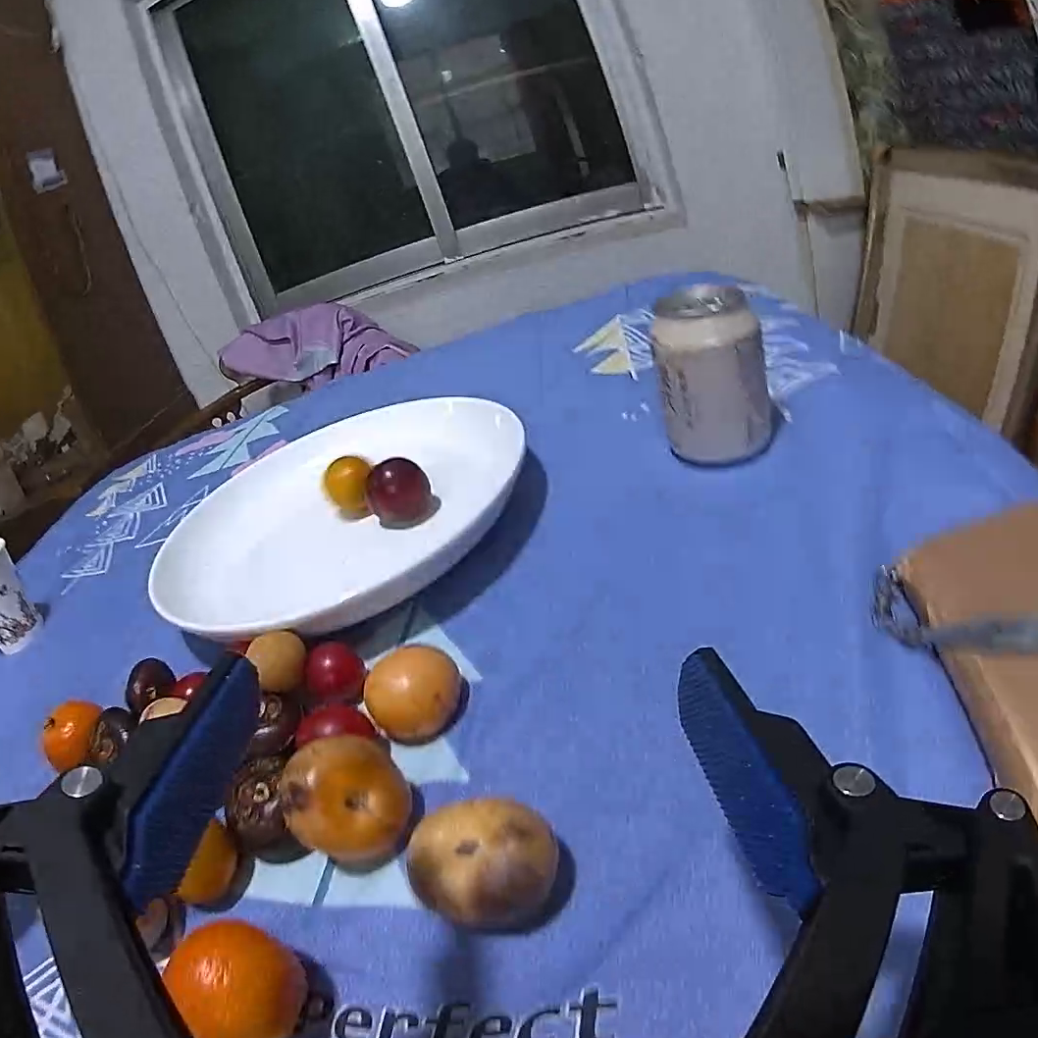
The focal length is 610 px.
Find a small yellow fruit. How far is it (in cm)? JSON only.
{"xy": [348, 481], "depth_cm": 38.3}
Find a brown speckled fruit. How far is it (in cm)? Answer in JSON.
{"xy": [484, 860], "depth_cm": 14.5}
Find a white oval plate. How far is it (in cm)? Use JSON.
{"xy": [271, 571], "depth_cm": 36.8}
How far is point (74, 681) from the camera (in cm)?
34.0
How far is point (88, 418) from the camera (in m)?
1.161
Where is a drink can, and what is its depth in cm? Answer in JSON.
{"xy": [712, 375], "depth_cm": 29.2}
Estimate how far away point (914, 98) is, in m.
0.910
